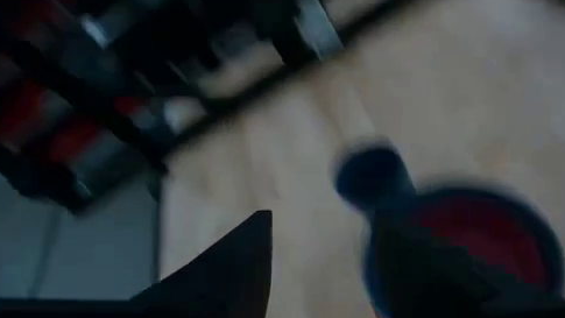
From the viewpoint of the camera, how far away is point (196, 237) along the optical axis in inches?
24.87

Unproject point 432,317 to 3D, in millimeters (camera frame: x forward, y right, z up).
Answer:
(71, 29, -30)

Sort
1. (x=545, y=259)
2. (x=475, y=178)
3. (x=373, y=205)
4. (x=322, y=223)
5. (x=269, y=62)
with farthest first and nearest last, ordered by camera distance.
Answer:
1. (x=269, y=62)
2. (x=322, y=223)
3. (x=475, y=178)
4. (x=373, y=205)
5. (x=545, y=259)

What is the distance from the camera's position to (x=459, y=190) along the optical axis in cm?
35.6

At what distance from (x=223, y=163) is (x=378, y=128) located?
0.960 ft

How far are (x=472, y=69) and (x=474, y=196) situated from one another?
0.258 metres

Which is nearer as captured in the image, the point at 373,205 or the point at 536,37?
the point at 373,205

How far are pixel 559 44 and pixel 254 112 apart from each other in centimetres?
48.5

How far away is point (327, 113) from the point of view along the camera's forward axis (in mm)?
628

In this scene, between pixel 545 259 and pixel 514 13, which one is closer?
pixel 545 259

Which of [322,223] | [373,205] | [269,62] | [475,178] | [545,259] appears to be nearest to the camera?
[545,259]

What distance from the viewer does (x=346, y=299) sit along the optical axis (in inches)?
17.40

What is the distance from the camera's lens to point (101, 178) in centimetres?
86.3

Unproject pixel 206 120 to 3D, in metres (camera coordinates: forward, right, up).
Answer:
(0.784, -0.156, 0.079)

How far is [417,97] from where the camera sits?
1.809ft

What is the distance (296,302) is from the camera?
1.551 feet

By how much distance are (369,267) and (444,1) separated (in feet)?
1.650

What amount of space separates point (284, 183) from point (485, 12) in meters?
0.403

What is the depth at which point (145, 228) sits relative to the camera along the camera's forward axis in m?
0.714

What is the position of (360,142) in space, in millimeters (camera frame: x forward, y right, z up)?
(560, 115, 24)

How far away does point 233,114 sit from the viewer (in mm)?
770

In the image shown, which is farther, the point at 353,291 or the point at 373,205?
the point at 353,291

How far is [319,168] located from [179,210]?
0.925 feet
